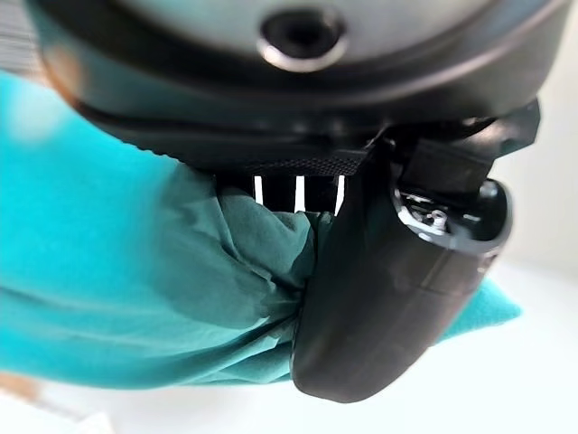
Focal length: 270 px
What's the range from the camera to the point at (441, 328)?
7.2 cm
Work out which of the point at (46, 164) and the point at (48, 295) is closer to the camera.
The point at (48, 295)
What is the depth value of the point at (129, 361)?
10.8 cm
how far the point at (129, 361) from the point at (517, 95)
14.4 cm
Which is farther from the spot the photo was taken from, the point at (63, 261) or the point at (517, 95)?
The point at (63, 261)
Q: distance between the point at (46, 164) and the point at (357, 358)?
15.1 cm
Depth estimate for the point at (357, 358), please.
8.3 cm
